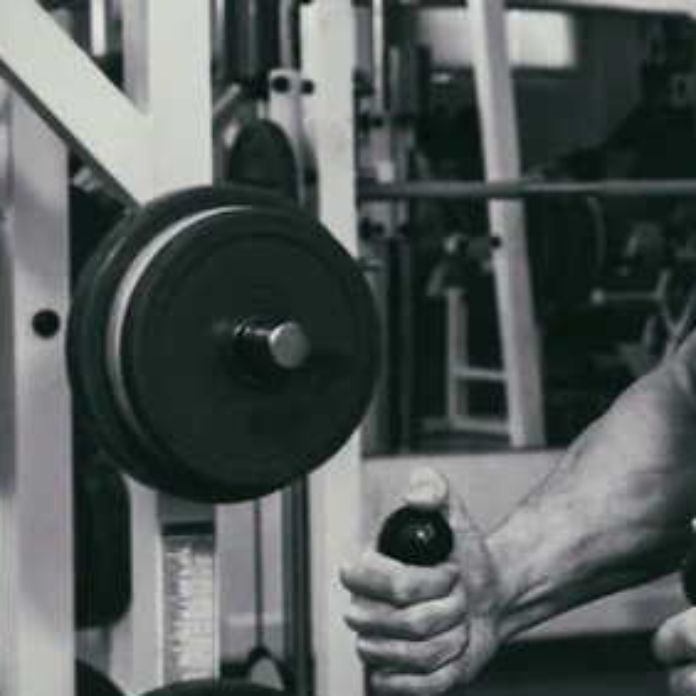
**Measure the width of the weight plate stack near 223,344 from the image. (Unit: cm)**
approx. 33.5 centimeters

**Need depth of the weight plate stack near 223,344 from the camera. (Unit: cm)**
approx. 317.6 centimeters

